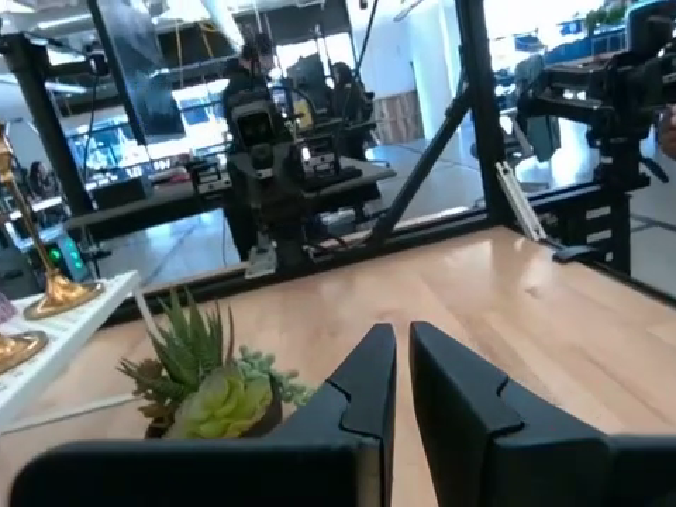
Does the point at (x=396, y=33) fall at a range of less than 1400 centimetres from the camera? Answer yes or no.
yes
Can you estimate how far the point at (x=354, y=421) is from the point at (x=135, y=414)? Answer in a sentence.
The actual distance between the point at (x=135, y=414) and the point at (x=354, y=421) is close to 48.8 centimetres.
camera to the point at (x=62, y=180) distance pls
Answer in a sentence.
The camera is separated from the point at (x=62, y=180) by 107.8 centimetres.
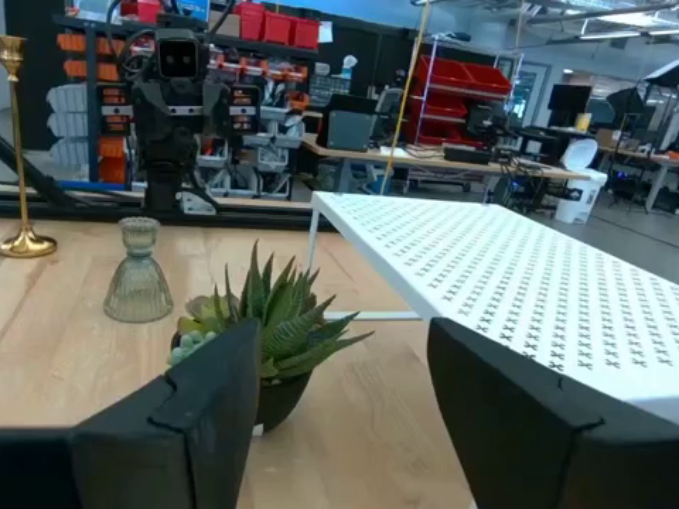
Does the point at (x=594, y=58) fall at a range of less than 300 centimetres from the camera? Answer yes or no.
no
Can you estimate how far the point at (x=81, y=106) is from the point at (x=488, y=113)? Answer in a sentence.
The actual distance between the point at (x=488, y=113) and the point at (x=81, y=106) is close to 404.4 centimetres.
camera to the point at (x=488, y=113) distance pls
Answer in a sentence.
The camera is separated from the point at (x=488, y=113) by 503.7 centimetres.
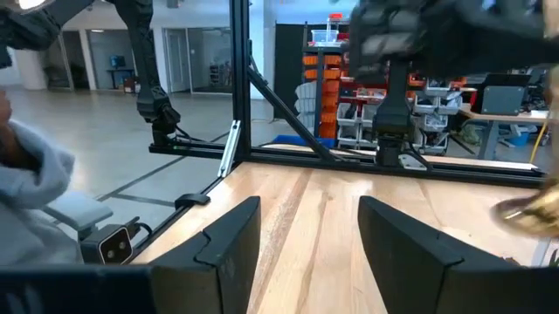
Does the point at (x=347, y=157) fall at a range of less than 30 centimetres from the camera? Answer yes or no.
no
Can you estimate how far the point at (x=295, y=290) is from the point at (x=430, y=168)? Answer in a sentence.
The actual distance between the point at (x=430, y=168) and the point at (x=295, y=290) is close to 47.1 centimetres.
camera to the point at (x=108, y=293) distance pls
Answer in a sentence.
The camera is separated from the point at (x=108, y=293) by 3.6 centimetres.
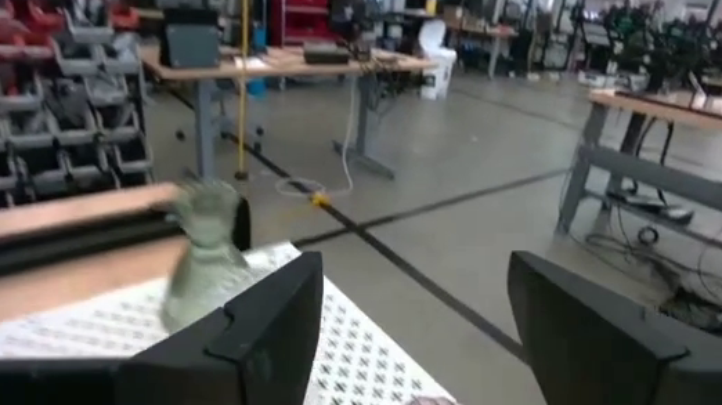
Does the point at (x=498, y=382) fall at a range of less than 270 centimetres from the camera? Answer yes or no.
yes
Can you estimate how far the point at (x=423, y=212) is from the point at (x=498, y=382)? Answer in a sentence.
The actual distance between the point at (x=498, y=382) and the point at (x=423, y=212) is close to 124.9 centimetres.
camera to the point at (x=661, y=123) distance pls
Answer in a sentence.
The camera is separated from the point at (x=661, y=123) by 269.2 centimetres.
